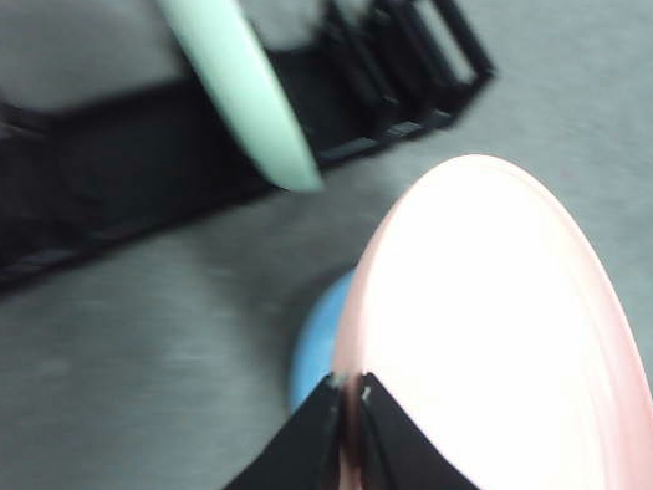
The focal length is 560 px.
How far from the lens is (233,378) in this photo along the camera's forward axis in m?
0.397

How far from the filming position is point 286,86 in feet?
1.583

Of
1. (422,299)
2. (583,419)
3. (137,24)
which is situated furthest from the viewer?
(137,24)

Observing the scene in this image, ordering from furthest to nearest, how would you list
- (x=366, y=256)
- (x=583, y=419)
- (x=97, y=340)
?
(x=97, y=340), (x=583, y=419), (x=366, y=256)

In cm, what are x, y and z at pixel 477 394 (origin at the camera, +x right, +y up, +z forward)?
(4.7, -4.7, 17.5)

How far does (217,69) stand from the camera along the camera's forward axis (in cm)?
28.6

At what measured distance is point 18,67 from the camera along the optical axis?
0.445m

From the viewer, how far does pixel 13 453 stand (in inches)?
13.88

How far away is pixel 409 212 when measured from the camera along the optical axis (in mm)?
160

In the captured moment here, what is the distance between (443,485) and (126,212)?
14.88 inches

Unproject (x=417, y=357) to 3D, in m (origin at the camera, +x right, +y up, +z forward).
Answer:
(0.025, -0.031, 0.151)

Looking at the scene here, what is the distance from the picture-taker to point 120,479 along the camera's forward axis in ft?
1.182

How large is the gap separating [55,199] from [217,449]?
19.8 centimetres

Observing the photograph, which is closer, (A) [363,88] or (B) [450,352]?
(B) [450,352]

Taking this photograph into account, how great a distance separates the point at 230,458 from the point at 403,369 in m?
0.272

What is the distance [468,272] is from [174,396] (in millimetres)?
267

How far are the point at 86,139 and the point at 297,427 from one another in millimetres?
390

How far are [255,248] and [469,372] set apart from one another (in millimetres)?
282

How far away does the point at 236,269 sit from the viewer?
42.6 centimetres

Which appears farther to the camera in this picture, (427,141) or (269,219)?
(427,141)

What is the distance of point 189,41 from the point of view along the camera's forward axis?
0.289 metres

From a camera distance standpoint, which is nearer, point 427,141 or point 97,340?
point 97,340

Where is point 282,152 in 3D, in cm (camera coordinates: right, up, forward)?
(-2.5, 5.3, 32.6)
